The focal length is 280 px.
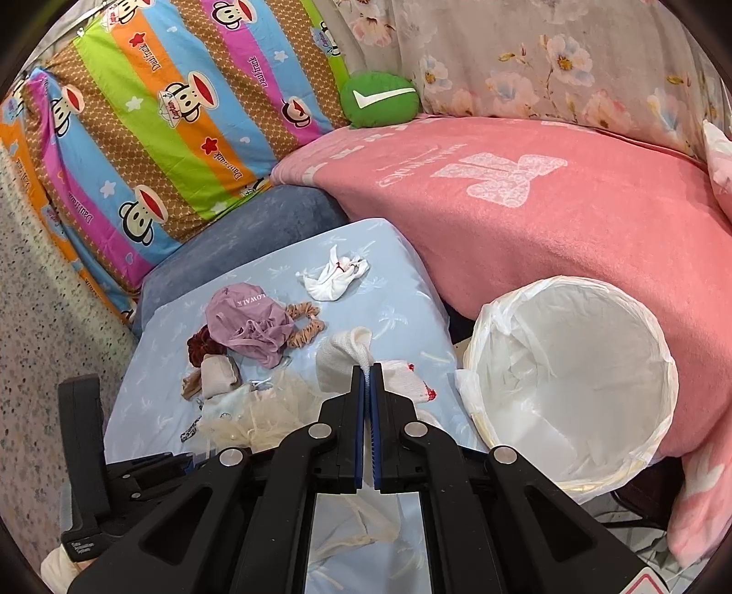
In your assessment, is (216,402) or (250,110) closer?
(216,402)

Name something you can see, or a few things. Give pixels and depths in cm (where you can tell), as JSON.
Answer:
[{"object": "crumpled tissue", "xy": [333, 276], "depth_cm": 42.3}, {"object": "red-stained white wad", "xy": [406, 379]}, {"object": "bag-lined bin", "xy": [658, 347]}, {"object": "lilac pouch", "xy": [246, 320], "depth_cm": 34.3}]

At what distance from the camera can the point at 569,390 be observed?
358mm

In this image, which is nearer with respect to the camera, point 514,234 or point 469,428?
point 469,428

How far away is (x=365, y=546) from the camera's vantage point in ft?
0.574

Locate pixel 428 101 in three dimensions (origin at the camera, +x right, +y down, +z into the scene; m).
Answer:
(0.264, -0.894, 0.971)

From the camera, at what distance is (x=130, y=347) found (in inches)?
30.85

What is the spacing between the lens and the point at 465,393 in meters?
0.234

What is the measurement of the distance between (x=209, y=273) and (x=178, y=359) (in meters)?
0.345

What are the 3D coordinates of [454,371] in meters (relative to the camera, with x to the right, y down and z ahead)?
(0.088, 0.066, 0.273)

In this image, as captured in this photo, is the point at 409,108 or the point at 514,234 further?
the point at 409,108

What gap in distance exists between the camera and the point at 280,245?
0.795 m

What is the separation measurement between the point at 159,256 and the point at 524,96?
1.451 metres

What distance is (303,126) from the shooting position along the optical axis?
1.008 m

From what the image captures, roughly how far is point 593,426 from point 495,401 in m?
0.174

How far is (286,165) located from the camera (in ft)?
3.241

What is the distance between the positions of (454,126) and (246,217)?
30.62 inches

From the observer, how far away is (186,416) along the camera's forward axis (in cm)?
33.1
